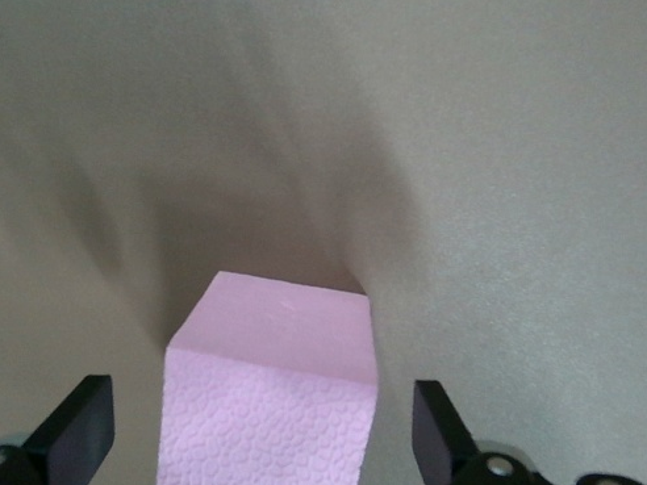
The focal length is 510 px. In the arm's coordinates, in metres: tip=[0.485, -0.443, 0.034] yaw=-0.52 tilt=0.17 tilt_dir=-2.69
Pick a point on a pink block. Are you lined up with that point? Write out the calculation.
Pink block: pixel (267, 415)
Spot straight below the gripper: (264, 405)
Error right in the picture: about 0.004 m
Error up in the picture: about 0.011 m
Picture right, in the arm's axes = (cos(yaw), sin(yaw)) = (cos(-0.52), sin(-0.52)) = (0.868, -0.497)
Picture up, in the arm's axes = (-sin(yaw), cos(yaw)) = (0.497, 0.868)
Move = error right * picture right + error up * picture up = 0.004 * (0.868, -0.497) + 0.011 * (0.497, 0.868) = (0.009, 0.008) m
Target = tip + move = (0.485, -0.443) + (0.009, 0.008) = (0.494, -0.435) m
Length of the move = sqrt(0.009^2 + 0.008^2) = 0.012 m
Lined up (within 0.02 m)? 0.012 < 0.02, so yes
